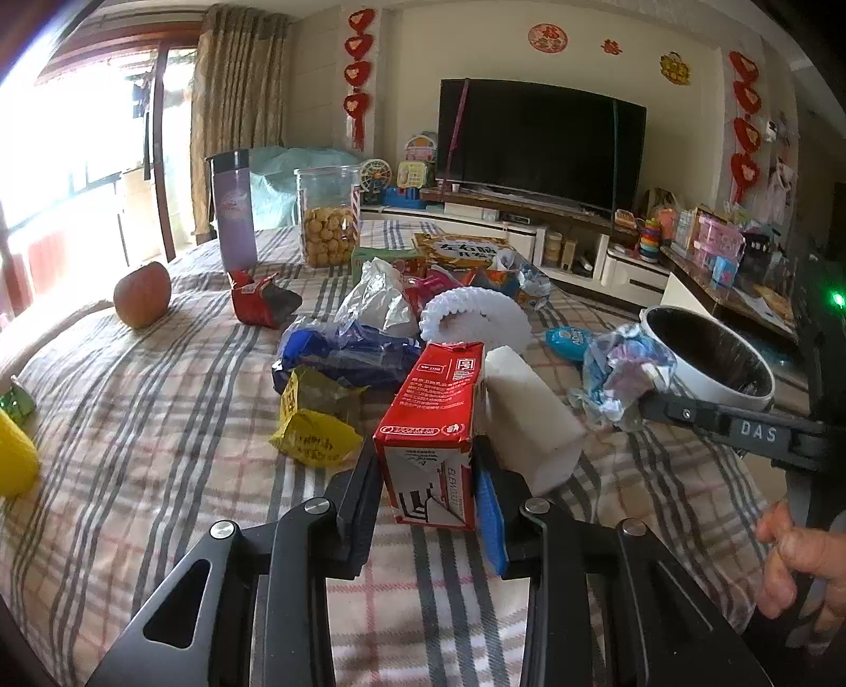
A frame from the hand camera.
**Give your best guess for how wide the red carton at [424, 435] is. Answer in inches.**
1.1 inches.

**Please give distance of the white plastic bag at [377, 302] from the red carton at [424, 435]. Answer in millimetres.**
187 millimetres.

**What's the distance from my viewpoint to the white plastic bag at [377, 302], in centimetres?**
26.2 centimetres.

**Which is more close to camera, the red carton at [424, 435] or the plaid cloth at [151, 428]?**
The red carton.

